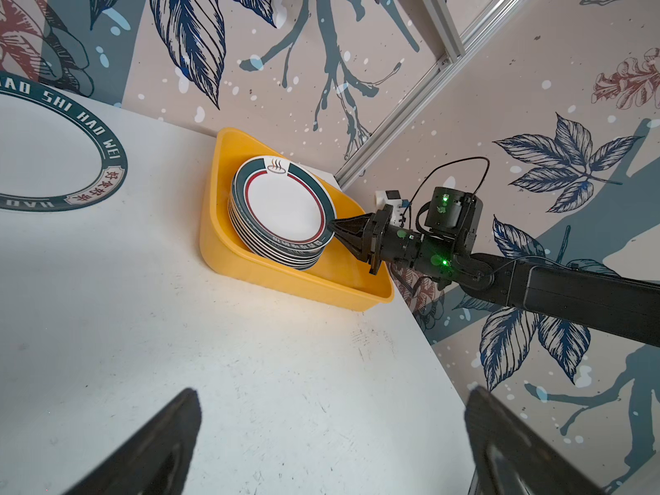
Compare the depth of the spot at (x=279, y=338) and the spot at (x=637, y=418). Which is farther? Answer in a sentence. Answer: My answer is the spot at (x=637, y=418).
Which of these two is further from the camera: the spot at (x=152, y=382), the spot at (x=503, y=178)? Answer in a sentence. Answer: The spot at (x=503, y=178) is farther.
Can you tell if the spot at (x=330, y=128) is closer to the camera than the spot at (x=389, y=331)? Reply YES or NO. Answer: NO
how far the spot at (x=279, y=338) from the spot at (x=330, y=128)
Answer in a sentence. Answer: They're about 0.506m apart.
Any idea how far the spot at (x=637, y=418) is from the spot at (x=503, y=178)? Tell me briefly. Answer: About 0.468m apart.
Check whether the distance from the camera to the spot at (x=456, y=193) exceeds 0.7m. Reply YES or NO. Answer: NO
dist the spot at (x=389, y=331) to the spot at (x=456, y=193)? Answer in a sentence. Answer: I get 0.297m.
